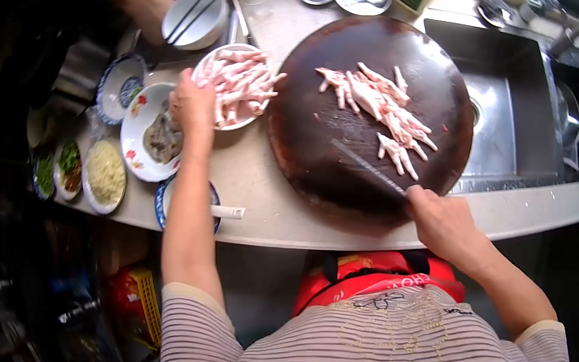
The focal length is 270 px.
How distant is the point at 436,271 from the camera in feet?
1.238

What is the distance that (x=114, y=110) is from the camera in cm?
54.5

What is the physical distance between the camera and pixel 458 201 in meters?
0.293

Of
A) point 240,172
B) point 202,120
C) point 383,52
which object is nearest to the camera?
point 202,120

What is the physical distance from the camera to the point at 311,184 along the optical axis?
1.455ft

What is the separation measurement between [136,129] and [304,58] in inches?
15.09

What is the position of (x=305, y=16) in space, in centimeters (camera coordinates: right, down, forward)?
(2.7, -32.9, 46.7)

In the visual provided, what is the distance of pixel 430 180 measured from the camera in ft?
1.368

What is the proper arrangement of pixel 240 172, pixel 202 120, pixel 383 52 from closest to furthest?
pixel 202 120 → pixel 383 52 → pixel 240 172

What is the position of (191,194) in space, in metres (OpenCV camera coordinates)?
(-0.126, 0.020, 0.329)

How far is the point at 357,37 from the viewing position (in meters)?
0.432

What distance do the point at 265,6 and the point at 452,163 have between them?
0.504m

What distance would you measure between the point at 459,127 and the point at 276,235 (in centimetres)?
39.5

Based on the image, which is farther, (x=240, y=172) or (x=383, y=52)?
(x=240, y=172)

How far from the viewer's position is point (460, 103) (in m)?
0.408

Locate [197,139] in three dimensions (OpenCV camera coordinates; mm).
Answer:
(-128, -54, 353)

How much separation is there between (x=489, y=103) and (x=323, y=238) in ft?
1.983

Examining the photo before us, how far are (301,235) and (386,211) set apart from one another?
0.158m

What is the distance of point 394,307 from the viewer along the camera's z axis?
0.823 feet

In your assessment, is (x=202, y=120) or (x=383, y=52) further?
(x=383, y=52)

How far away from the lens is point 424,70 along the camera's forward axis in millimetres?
413

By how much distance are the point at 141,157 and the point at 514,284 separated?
66.9cm

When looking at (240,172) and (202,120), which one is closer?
(202,120)
